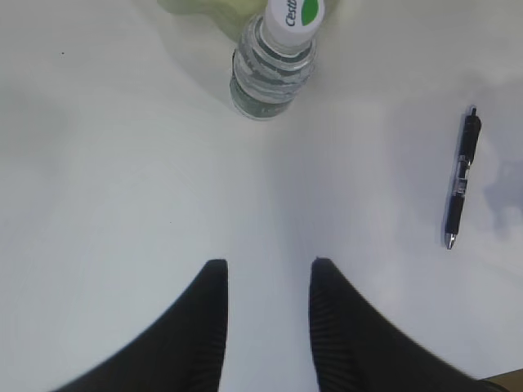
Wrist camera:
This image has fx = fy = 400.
Question: Left of the end effector or right of it, where's the pen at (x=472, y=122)?
A. right
B. left
Answer: A.

Question: Are the gripper fingertips closer than 11 cm to the bottle at (x=274, y=53)?
A. No
B. Yes
Answer: A.

Question: Forward distance along the gripper's pointing direction, fingertips to the pen?
A. 51.8 cm
B. 31.2 cm
Answer: B.

